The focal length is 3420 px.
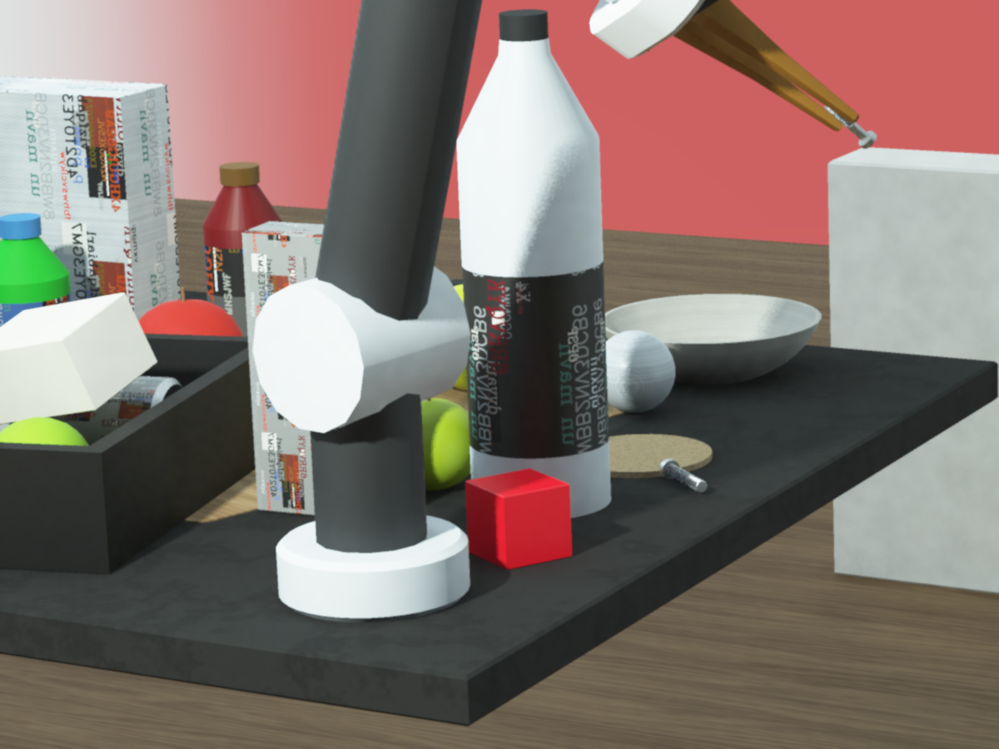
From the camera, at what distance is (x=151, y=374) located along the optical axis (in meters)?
2.33

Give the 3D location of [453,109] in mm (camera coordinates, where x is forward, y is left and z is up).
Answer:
(1876, 25, 145)

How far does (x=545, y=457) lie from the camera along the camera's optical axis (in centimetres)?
211.6

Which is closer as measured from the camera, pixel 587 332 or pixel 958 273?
pixel 587 332

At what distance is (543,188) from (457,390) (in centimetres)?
40.3

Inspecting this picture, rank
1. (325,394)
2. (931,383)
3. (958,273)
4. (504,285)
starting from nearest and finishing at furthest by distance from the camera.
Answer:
(325,394) < (504,285) < (931,383) < (958,273)

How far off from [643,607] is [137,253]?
643 mm

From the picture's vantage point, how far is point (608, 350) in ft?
7.72

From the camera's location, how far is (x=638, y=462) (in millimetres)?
2236

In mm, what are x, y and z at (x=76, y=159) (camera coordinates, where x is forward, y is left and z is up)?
(2502, 309, 157)

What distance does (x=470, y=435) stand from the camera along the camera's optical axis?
7.047 feet

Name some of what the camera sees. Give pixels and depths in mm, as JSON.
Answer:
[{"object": "bolt", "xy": [857, 130], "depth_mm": 1703}, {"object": "bottle", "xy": [534, 272], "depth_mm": 2088}]

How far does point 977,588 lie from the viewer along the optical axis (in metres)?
4.77

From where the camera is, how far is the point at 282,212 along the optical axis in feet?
25.28

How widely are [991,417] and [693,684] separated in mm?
605

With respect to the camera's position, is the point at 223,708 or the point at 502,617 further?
the point at 223,708

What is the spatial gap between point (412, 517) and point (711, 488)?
292 mm

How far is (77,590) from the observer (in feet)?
6.63
